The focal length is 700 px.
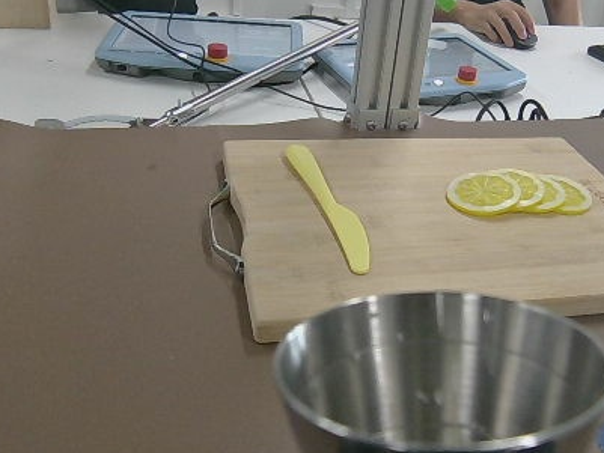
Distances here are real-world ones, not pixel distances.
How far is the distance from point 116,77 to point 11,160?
1.502 ft

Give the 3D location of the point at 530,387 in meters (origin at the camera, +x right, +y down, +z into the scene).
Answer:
(0.044, 0.031, 0.134)

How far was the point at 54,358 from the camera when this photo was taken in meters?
0.40

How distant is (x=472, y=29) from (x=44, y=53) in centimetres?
78.0

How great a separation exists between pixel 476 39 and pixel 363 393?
127.1cm

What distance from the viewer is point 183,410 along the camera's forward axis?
1.236 feet

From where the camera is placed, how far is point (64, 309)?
438 millimetres

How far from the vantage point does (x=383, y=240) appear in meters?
0.49

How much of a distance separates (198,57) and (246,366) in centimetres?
69.4

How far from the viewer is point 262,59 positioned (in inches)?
40.31

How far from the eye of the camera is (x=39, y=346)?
1.346 ft

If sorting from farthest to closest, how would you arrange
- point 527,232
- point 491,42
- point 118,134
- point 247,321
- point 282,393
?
point 491,42 → point 118,134 → point 527,232 → point 247,321 → point 282,393

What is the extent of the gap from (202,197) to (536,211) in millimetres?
261

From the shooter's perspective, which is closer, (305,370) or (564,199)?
(305,370)

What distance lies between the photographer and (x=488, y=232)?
1.662 feet

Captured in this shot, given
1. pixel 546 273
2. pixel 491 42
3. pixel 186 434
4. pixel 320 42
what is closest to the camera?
pixel 186 434

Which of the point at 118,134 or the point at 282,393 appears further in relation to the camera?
the point at 118,134

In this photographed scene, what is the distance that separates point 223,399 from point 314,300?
81mm

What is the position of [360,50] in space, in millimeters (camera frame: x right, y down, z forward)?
(53, -161, 632)

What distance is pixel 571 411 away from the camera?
0.12 meters

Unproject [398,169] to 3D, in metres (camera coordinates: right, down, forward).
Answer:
(0.080, -0.048, 0.579)

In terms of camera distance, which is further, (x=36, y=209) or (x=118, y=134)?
(x=118, y=134)

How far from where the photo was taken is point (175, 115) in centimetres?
87.8
